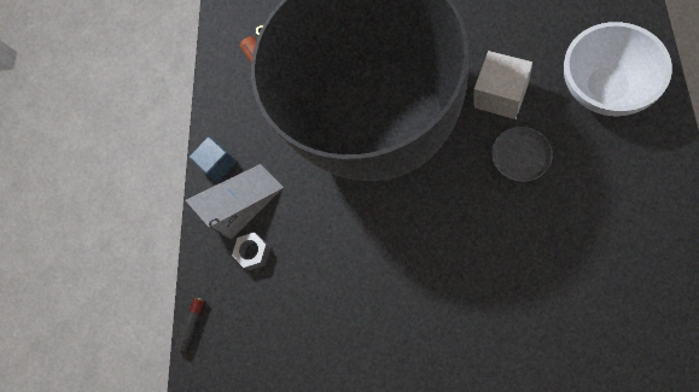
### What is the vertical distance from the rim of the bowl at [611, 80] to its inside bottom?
0.041m.

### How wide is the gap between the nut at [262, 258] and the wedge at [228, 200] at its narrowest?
0.011m.

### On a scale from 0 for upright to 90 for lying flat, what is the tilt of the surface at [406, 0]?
5°.

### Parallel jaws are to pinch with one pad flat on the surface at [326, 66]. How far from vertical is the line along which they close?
70°.

